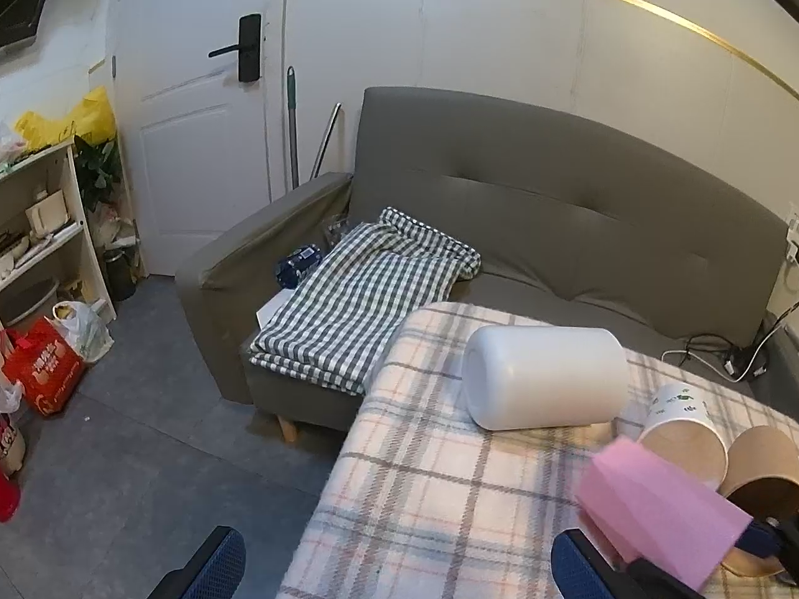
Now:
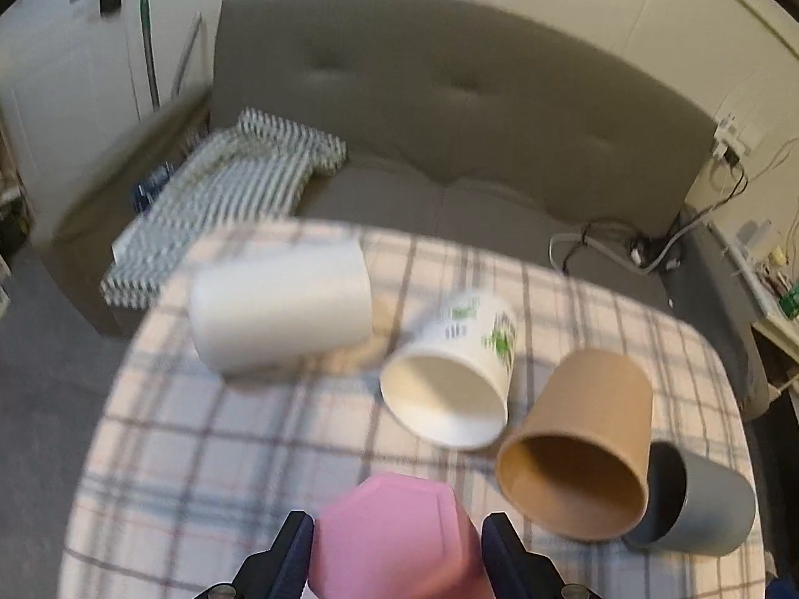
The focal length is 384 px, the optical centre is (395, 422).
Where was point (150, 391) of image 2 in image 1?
[404, 438]
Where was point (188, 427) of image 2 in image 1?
[454, 476]
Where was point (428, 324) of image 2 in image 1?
[663, 404]
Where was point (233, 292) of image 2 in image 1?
[532, 353]
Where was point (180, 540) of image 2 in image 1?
[456, 585]
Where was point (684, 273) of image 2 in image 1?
[770, 379]
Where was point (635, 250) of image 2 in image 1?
[729, 361]
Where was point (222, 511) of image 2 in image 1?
[501, 557]
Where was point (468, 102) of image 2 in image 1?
[589, 220]
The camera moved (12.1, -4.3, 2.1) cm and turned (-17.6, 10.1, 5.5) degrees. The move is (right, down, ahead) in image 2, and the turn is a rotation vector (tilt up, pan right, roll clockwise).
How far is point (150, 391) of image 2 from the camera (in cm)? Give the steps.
Match in image 1: (404, 438)
Lens distortion: too large to triangulate
Estimated depth ≈ 21.3 cm
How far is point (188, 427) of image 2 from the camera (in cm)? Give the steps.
Match in image 1: (454, 476)
Lens distortion: too large to triangulate
Estimated depth ≈ 20.8 cm
